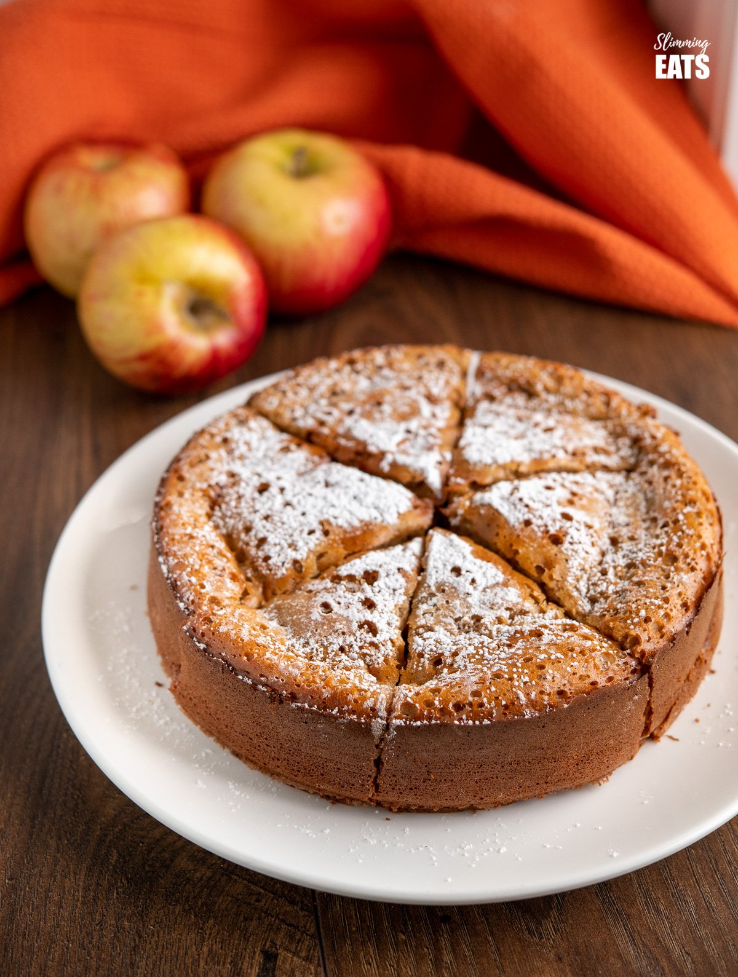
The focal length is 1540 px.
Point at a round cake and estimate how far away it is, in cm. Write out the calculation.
Location: (434, 577)
Opposite edges: (149, 580), (719, 577)
Size in pixels = √((719 - 149)² + (580 - 577)²) = 570 px
True size ≈ 19.3 cm
Depth = focal length × true size / size in pixels = 1540 × 19.3 / 570 = 52.1 cm
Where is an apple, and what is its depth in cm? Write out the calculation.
Location: (173, 304)
Opposite edges: (81, 323), (263, 284)
Size in pixels = √((263 - 81)² + (323 - 284)²) = 186 px
True size ≈ 8.0 cm
Depth = focal length × true size / size in pixels = 1540 × 8.0 / 186 = 66.2 cm
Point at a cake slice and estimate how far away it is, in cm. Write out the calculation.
Location: (620, 556)
Opposite edges: (520, 479), (714, 635)
Size in pixels = √((714 - 520)² + (635 - 479)²) = 249 px
True size ≈ 8.5 cm
Depth = focal length × true size / size in pixels = 1540 × 8.5 / 249 = 52.6 cm
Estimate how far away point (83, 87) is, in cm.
73.7
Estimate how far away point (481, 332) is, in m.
0.725
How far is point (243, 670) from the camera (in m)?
0.486
